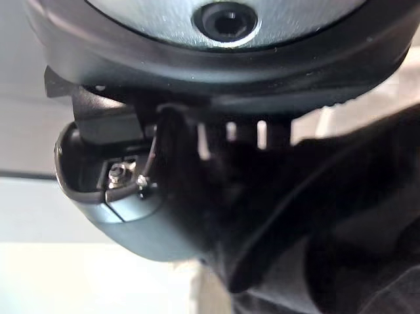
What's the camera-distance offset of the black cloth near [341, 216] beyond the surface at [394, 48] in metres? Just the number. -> 0.022
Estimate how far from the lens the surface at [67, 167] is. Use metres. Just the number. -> 0.060
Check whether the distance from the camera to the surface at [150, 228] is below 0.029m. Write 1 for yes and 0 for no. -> 0
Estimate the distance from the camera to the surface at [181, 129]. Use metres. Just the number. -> 0.068
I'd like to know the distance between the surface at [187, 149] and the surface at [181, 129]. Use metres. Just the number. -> 0.008
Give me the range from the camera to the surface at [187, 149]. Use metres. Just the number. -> 0.071
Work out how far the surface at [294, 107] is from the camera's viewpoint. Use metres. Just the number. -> 0.065
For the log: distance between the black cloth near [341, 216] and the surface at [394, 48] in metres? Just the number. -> 0.056
